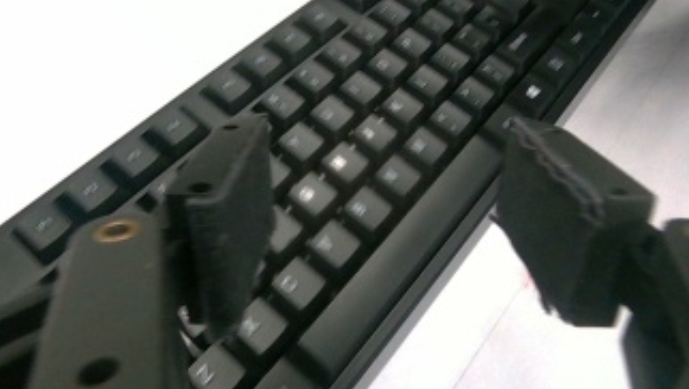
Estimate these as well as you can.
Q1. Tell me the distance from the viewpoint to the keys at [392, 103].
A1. 19.6 centimetres

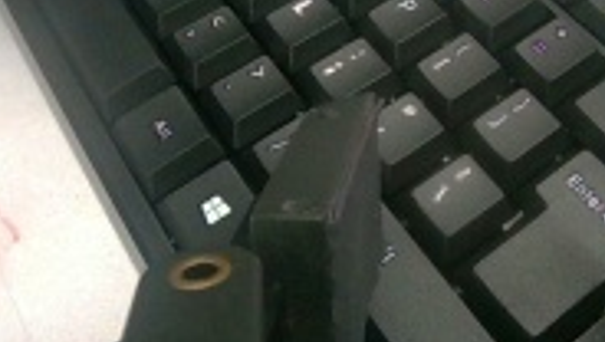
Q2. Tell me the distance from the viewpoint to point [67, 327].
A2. 16.1 centimetres

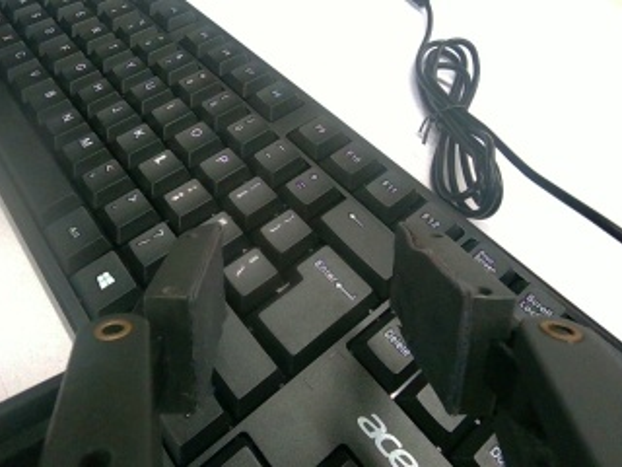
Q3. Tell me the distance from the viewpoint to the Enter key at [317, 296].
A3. 13.2 centimetres

